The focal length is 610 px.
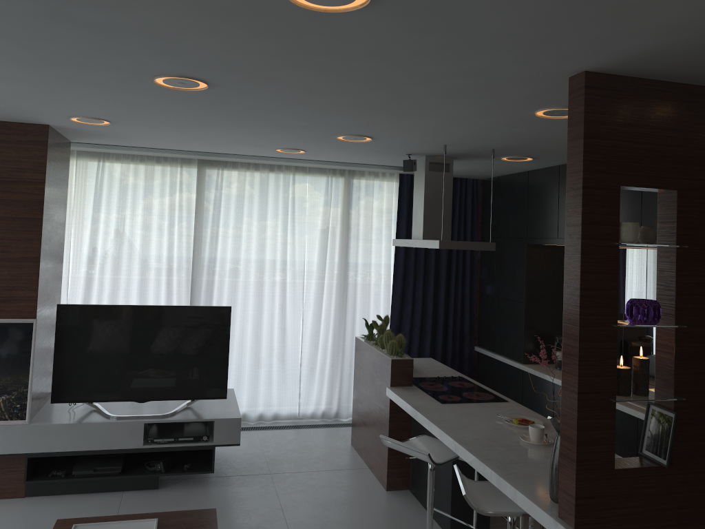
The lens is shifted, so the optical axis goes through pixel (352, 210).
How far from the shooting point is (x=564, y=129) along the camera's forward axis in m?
3.64

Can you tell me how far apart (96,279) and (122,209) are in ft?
2.28

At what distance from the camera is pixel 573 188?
8.08 ft

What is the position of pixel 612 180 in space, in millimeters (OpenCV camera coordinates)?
(1044, -118, 2442)

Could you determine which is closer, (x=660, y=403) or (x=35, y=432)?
(x=660, y=403)

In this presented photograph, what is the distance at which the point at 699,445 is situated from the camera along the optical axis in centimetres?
250

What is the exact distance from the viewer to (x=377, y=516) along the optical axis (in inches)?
160

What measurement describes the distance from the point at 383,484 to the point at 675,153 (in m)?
3.24

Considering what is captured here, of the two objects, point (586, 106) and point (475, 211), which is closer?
point (586, 106)

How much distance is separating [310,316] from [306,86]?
147 inches

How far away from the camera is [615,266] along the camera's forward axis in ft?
7.97

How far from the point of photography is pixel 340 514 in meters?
4.08

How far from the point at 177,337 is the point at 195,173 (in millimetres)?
1937

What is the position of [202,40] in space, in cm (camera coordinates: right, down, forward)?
(-56, -63, 226)

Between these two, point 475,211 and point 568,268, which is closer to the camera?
point 568,268

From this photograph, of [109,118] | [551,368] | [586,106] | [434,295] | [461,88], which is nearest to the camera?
[586,106]

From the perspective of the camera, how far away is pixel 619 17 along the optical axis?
6.13ft

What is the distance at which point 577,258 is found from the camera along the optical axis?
241 cm

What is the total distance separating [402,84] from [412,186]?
3724 millimetres

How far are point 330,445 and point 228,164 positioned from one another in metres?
2.81

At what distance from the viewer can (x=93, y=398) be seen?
4.39 metres

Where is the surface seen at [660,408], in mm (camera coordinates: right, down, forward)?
(1278, 821, 2523)

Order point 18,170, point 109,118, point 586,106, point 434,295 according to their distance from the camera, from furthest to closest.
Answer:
point 434,295 > point 18,170 > point 109,118 > point 586,106
